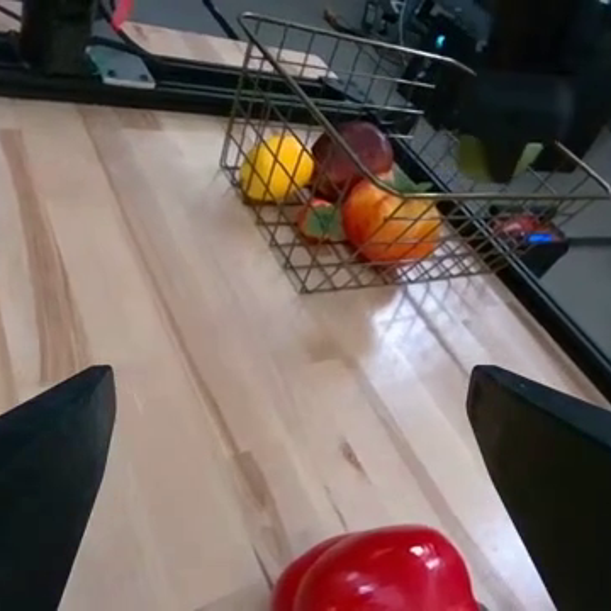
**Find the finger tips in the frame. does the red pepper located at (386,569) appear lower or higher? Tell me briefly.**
In the frame, the red pepper located at (386,569) appears lower than the finger tips.

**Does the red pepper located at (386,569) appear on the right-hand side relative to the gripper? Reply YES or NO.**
YES

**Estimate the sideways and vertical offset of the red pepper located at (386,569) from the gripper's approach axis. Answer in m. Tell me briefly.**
Move the gripper 0.041 m right and 0.118 m down.

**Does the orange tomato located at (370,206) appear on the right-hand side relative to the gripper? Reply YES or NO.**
YES

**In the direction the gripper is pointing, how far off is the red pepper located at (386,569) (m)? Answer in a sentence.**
The along-axis distance from the fingertips to the red pepper located at (386,569) works out to 0.068 m.

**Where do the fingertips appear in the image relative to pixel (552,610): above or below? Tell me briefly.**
In the image, the fingertips are above pixel (552,610).

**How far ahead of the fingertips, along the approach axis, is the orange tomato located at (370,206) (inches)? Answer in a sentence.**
The approach-axis offset between the TCP and the orange tomato located at (370,206) is 13.8 in.

